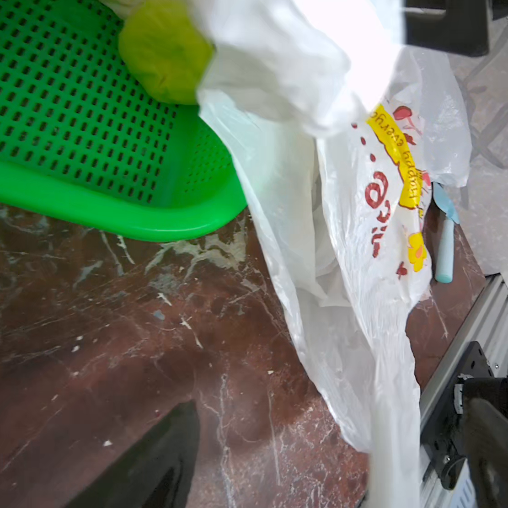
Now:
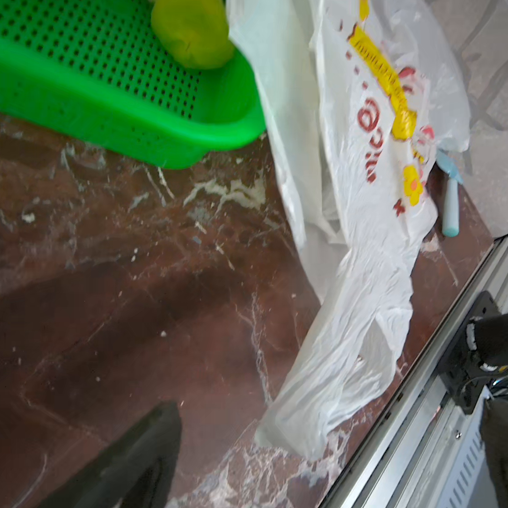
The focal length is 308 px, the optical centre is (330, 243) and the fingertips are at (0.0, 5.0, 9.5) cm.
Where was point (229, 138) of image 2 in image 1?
[198, 228]
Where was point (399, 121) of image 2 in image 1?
[408, 189]
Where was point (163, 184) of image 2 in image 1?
[121, 248]
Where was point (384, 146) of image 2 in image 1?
[391, 217]
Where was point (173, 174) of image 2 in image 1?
[135, 242]
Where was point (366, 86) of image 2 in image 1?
[375, 158]
